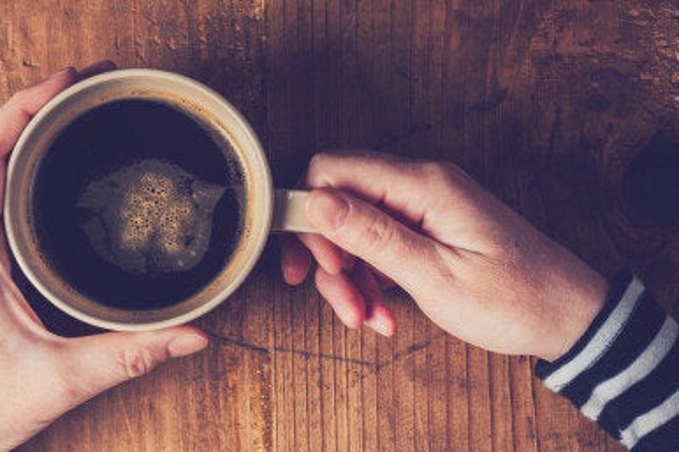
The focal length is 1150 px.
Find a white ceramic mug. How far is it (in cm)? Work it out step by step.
Location: (194, 108)
Edges: (7, 192), (303, 199)
Size in pixels = sqrt((303 - 7)^2 + (199 - 192)^2) = 296 px
Real size: about 9.8 cm
Depth = focal length * real size / size in pixels = 1150 * 9.8 / 296 = 38.1 cm
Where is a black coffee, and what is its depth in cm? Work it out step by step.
Location: (138, 204)
Edges: (32, 215), (243, 194)
Size in pixels = sqrt((243 - 32)^2 + (215 - 194)^2) = 212 px
Real size: about 7.6 cm
Depth = focal length * real size / size in pixels = 1150 * 7.6 / 212 = 41.2 cm
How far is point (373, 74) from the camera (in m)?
0.44
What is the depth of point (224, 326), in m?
0.44
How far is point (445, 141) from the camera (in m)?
0.44
